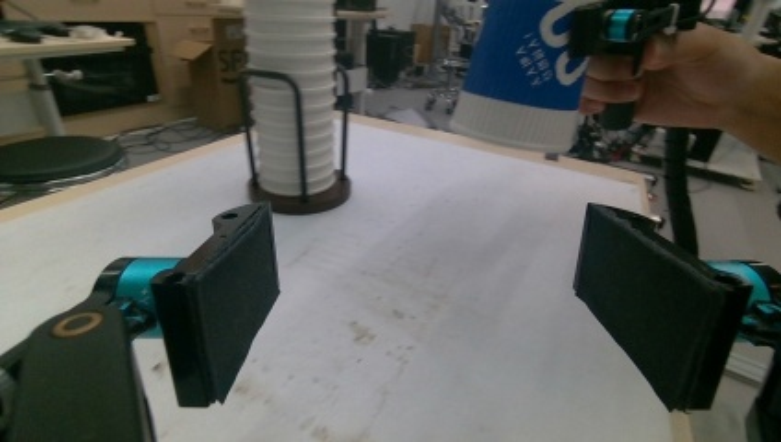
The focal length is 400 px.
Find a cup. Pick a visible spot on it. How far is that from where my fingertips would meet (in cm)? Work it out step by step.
Where the fingertips would meet: pixel (424, 246), depth ≈ 11.4 cm
Cup: pixel (518, 98), depth ≈ 21.8 cm
Forward = object depth - fingertip depth = 21.8 - 11.4 = 10.4 cm
Right of the fingertips ≈ 6.0 cm
Down from the fingertips ≈ -7.4 cm
Distance = √(forward² + right² + down²) = √(10.4² + 6.0² + (-7.4)²) = 14.1 cm
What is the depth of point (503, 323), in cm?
27.3
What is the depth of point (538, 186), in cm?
48.7
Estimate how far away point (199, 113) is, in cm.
267.1
